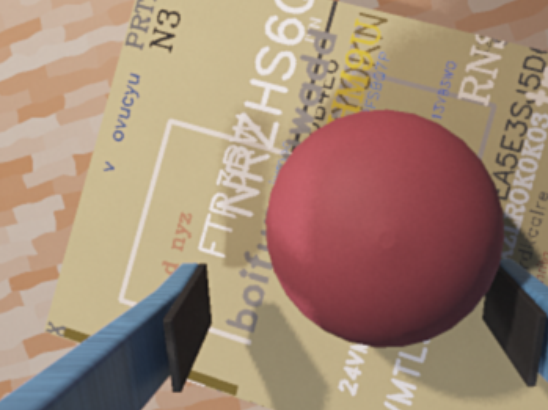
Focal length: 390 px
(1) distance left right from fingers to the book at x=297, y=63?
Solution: Left: 1.8cm
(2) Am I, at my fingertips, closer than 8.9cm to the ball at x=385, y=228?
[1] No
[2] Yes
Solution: [2] Yes
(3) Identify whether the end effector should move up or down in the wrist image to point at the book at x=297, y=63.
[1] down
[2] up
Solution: [2] up
